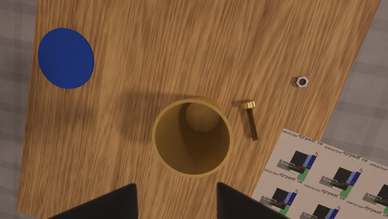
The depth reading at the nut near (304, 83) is 26.8 centimetres.
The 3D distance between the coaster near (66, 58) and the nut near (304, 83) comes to 32.5 centimetres.
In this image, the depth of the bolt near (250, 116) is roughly 27.7 centimetres.
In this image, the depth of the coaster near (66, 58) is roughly 30.6 centimetres.
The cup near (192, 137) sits 27.7 centimetres from the camera.
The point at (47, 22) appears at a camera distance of 30.4 centimetres.
